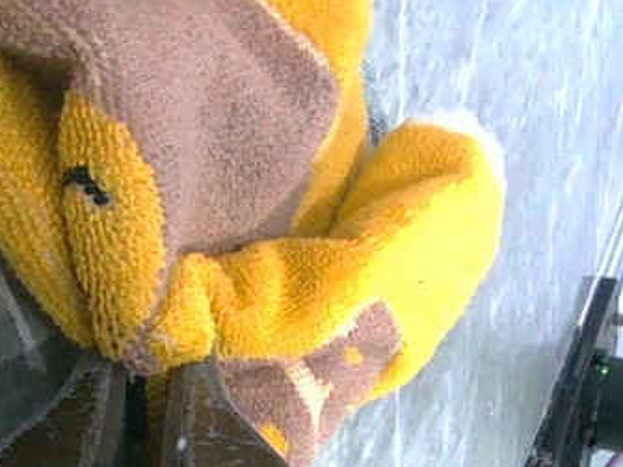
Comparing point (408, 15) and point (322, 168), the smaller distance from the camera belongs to point (322, 168).
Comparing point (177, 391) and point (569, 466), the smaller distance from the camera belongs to point (177, 391).
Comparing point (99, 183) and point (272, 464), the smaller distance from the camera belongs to point (272, 464).
